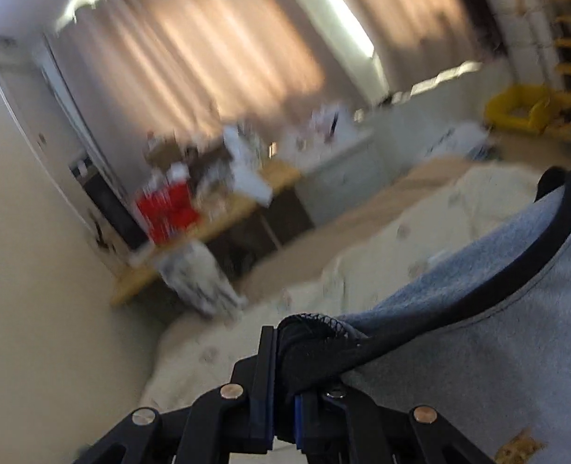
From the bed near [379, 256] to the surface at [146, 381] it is 87.1 cm.
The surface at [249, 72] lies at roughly 140.0 cm from the camera.
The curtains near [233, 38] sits 129.7 cm from the camera.
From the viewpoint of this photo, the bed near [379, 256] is 73.2 cm away.
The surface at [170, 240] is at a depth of 103.8 cm.
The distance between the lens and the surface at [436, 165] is 98.0 cm.
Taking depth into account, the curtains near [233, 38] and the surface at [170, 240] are 113.6 cm apart.
